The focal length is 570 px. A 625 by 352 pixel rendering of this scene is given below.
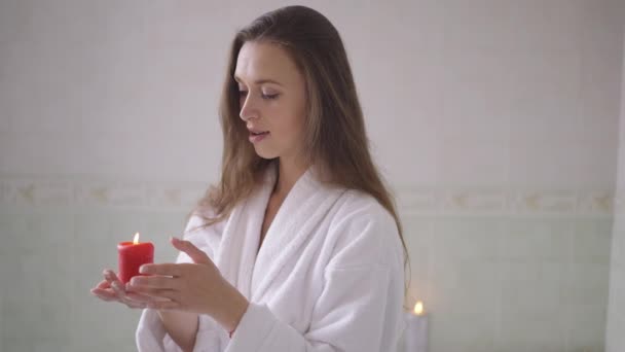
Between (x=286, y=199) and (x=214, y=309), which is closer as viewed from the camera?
(x=214, y=309)

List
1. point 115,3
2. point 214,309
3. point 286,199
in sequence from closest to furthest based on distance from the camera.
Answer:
1. point 214,309
2. point 286,199
3. point 115,3

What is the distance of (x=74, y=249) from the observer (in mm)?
2262

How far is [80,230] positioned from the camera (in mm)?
2260

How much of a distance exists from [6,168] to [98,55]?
1.90ft

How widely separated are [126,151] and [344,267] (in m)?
1.45

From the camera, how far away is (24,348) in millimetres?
2312

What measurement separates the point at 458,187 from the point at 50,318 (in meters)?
1.73

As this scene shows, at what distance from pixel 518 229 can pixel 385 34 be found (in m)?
0.94

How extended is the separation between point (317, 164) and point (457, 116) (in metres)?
1.16

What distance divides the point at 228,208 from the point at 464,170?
121 cm

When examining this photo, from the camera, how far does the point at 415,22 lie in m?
2.22

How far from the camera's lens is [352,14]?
2.21 meters

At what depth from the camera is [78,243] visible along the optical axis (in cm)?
226

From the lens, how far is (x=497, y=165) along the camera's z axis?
7.36 ft

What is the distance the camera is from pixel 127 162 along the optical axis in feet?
7.34

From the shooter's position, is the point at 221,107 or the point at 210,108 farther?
the point at 210,108

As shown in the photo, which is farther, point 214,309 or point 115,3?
point 115,3

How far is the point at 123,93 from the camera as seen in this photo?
7.30ft

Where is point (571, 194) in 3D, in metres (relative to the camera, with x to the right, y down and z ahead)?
(1.03, 0.07, 2.26)

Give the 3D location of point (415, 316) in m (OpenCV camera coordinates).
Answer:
(0.40, 0.54, 2.19)

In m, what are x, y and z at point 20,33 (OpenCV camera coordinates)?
(-1.14, -0.55, 2.20)

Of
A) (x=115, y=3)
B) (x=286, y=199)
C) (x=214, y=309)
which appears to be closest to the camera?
(x=214, y=309)
